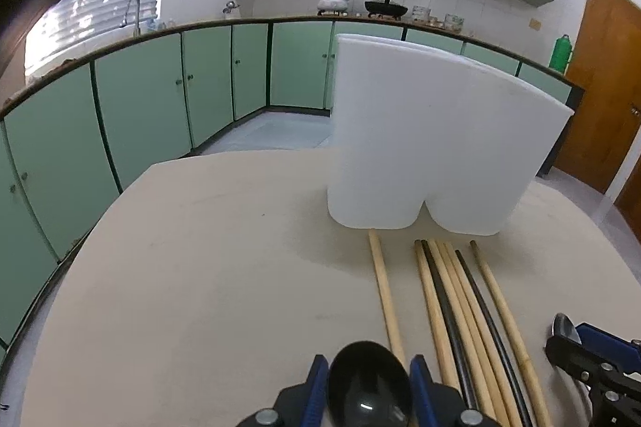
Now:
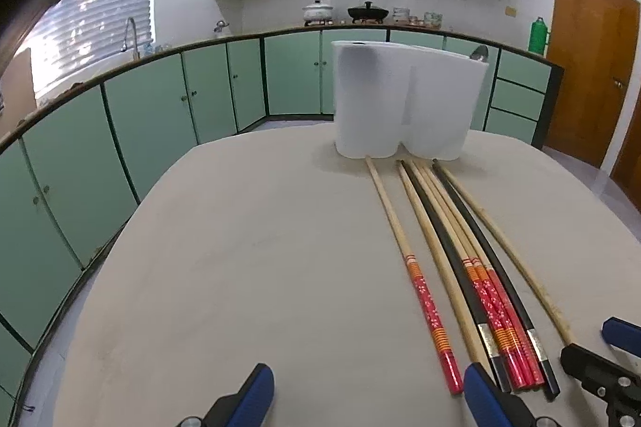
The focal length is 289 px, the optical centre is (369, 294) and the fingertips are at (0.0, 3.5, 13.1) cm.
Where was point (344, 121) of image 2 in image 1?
[345, 164]
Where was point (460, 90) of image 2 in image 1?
[529, 139]
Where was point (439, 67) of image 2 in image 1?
[502, 97]
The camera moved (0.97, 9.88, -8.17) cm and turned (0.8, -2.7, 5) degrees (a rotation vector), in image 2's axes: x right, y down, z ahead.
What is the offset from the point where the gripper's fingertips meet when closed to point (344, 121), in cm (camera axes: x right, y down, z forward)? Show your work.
Match in image 1: (345, 164)
Lens distortion: too large to triangulate
Depth by eye ≈ 24.0 cm
Right of the camera ≈ -2.4 cm
Down from the camera ≈ -16.6 cm
Offset = (right, down, depth) - fingertips = (-2.4, -16.6, 24.0) - (0.0, 3.5, 13.1) = (-2.4, -20.1, 10.9) cm
Would the fingertips close on that exact spot? no
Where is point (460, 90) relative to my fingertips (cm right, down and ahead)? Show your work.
Match in image 1: (529, 139)
Lens distortion: large, but it mostly cancels out here
Without the rotation = (529, 139) rotated by (-0.8, 2.7, -5) degrees = (532, 126)
Disparity in x = 532 - 460 = 72 px
Pixels from centre = 532 - 369 = 163 px
Depth = (focal length × move right - pixels from centre × move ahead) / disparity = (289 × 0.97 - 163 × (-8.17)) / 72 = (280.33 - (-1331.71)) / 72 = 1612.04 / 72 = 22.4 cm
Right of the camera ≈ 9.1 cm
Down from the camera ≈ -20.3 cm
Offset = (right, down, depth) - fingertips = (9.1, -20.3, 22.4) - (0.0, 3.5, 13.1) = (9.1, -23.8, 9.3) cm
Would the fingertips close on that exact spot? no
